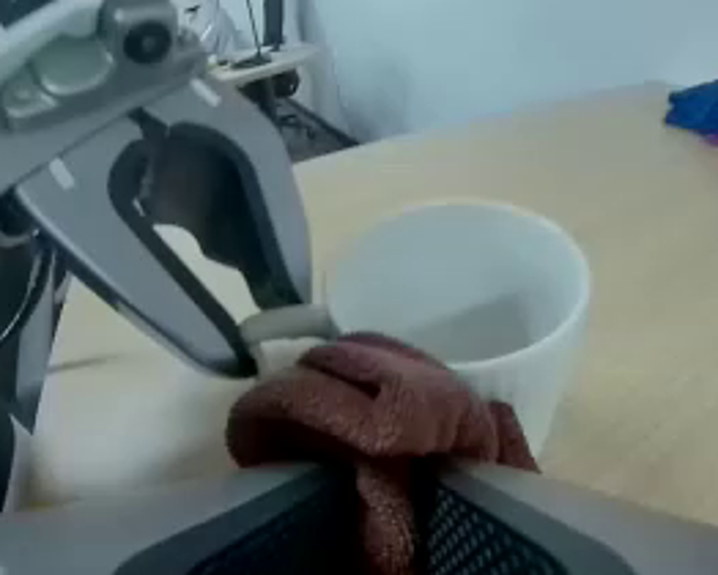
How far does the reddish-brown cloth at (365, 431) lie from the point of view of this shot? No need to be exact. Don't use digits.
Ten centimetres
Who is nearer to the camera, pixel (165, 316) or pixel (546, 524)?
Pixel (546, 524)
Quick one: depth of pixel (130, 275)? No need to be exact. Don't use digits.
Thirteen centimetres
Now find how far the reddish-brown cloth at (365, 431) is from pixel (552, 469). No need to be exact. Don't use digits.
Thirteen centimetres
Distance of pixel (395, 403) from the lens? No need to be exact. Don't use digits.
Ten centimetres
What's the z-distance of pixel (552, 469) from the camera? No need to be exact. Don't use digits.
Eighteen centimetres
For this photo, is pixel (686, 151) or pixel (157, 305) closer to the camera?
Pixel (157, 305)
How far is pixel (546, 524) to pixel (157, 305)? No need to be exact. Don't use digits.
Twelve centimetres
